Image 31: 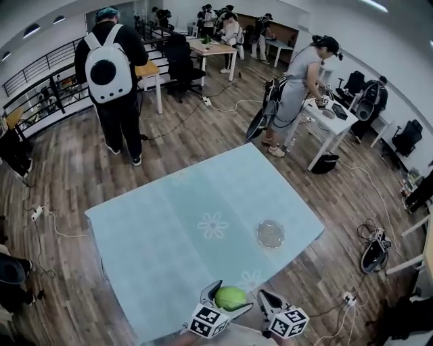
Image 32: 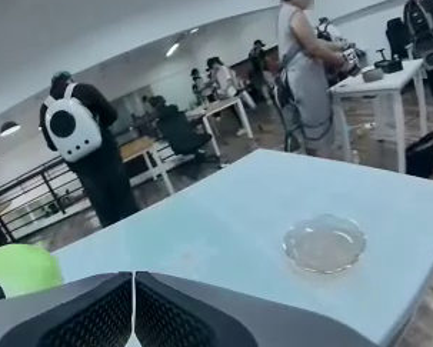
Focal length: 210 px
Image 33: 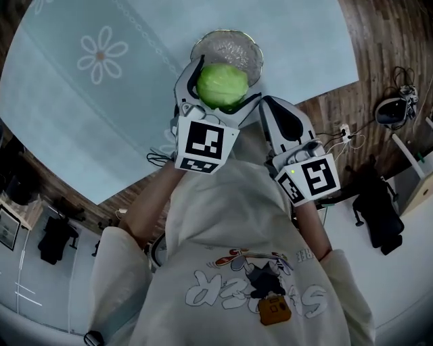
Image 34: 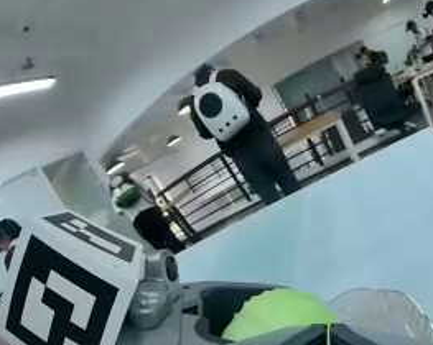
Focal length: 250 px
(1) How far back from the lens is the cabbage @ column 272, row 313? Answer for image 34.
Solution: 0.16 meters
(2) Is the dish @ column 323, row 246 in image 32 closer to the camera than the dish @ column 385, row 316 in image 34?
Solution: no
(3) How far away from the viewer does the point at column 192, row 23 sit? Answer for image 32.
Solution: 3.13 meters
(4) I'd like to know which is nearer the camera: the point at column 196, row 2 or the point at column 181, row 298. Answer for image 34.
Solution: the point at column 181, row 298
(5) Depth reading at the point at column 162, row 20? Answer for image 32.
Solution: 2.85 meters
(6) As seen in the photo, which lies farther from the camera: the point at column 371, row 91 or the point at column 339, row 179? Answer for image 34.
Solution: the point at column 371, row 91
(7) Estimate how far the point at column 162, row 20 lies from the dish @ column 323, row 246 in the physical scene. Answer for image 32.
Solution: 3.61 meters
